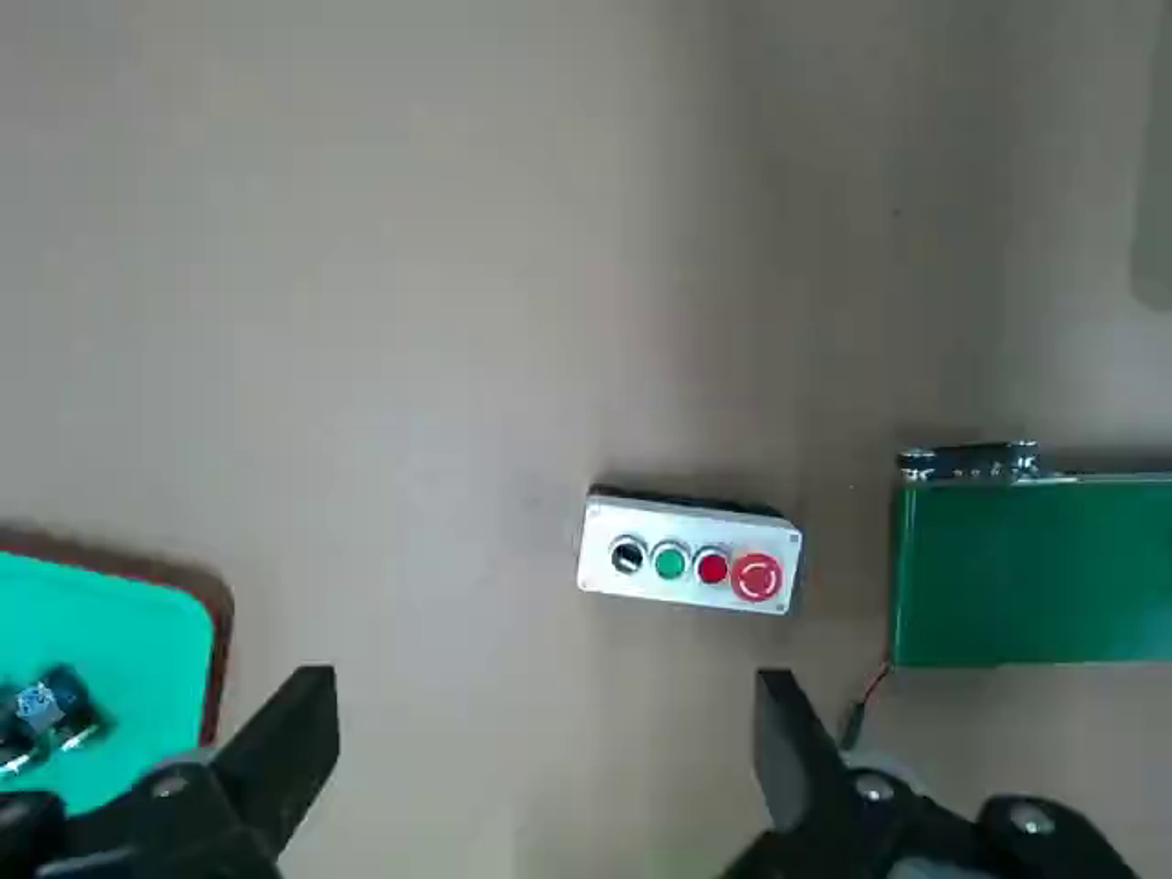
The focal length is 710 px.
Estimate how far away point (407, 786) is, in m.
0.667
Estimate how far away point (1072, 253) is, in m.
0.583
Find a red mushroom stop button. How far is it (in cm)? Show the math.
Position in the image: (755, 572)
Edges: (731, 577), (781, 577)
Apparent span = 781 − 731 = 50 px
Physical span ≈ 3.8 cm
Distance = focal length × physical span ÷ apparent span = 710 × 3.8 ÷ 50 = 54.0 cm
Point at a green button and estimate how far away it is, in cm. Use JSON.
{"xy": [669, 559], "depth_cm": 54.9}
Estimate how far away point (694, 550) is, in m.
0.555
